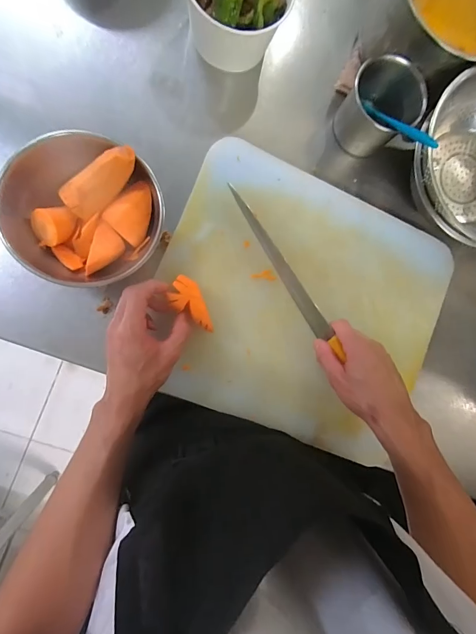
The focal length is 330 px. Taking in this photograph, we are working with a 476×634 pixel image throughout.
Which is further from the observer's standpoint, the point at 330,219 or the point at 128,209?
the point at 330,219

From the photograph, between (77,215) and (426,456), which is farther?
(77,215)

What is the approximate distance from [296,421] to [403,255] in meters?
0.277

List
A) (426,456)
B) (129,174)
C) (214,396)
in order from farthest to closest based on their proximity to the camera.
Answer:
(214,396)
(129,174)
(426,456)

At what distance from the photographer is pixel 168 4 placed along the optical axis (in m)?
0.470

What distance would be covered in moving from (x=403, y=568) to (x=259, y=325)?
285 millimetres

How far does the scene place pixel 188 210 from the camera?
0.429 meters

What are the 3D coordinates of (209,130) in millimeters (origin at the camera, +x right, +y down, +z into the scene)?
(-40, -265, 472)

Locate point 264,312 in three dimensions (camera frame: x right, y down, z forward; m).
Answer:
(0.036, -0.006, 0.450)

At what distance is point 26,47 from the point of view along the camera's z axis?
427 mm

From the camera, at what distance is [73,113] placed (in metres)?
0.433

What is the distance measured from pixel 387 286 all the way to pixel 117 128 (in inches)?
16.67

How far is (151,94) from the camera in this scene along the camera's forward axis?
17.76 inches

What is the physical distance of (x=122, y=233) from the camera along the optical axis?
398 mm

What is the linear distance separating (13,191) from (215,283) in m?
0.247

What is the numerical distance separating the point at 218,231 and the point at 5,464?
126.2 centimetres

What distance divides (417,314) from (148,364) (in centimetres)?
37.5

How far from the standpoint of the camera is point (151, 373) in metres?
0.355

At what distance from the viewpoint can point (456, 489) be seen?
0.327 metres

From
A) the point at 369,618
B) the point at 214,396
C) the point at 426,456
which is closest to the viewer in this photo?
the point at 369,618

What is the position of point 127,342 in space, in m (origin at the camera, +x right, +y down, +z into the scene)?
(-0.113, 0.026, 0.342)

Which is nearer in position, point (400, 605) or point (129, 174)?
point (400, 605)

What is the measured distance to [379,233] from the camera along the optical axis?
474mm
